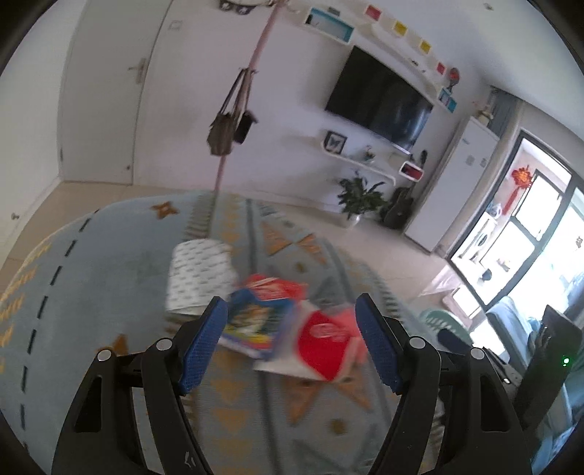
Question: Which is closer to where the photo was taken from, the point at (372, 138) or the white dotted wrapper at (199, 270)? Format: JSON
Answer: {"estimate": "white dotted wrapper at (199, 270)"}

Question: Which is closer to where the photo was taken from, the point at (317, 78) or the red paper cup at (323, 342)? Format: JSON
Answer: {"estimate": "red paper cup at (323, 342)"}

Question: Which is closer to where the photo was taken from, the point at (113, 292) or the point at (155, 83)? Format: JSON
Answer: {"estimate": "point at (113, 292)"}

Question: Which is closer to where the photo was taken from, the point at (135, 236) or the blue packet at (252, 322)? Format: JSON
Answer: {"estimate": "blue packet at (252, 322)"}

